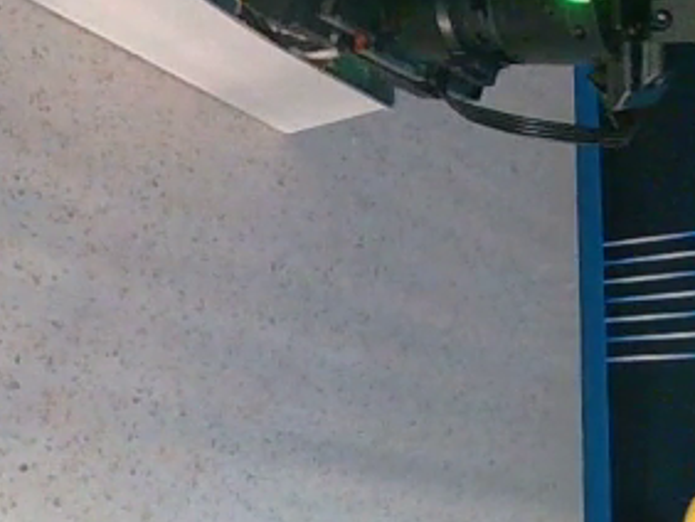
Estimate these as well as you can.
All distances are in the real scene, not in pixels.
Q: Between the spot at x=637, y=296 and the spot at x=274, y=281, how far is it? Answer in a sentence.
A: It's about 473 mm.
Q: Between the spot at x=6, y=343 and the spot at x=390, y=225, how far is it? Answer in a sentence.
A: It's about 313 mm.
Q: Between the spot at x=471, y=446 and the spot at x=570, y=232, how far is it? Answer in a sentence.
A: It's about 259 mm.
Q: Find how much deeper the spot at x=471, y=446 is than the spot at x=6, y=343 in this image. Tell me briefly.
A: 291 mm farther.
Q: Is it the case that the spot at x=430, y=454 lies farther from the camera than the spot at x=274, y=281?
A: Yes.
